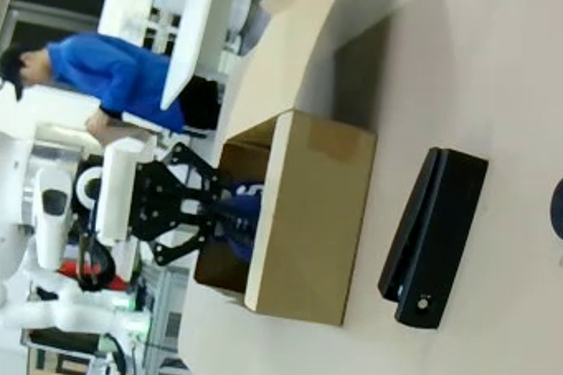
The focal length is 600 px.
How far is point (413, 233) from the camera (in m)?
0.403
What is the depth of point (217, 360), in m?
0.931
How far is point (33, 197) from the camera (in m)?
0.532
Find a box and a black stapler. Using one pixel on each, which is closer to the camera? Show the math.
Box: at (311, 161), depth ≈ 52.1 cm
Black stapler: at (425, 256), depth ≈ 39.1 cm
Comparison: 39.1 < 52.1
Answer: black stapler
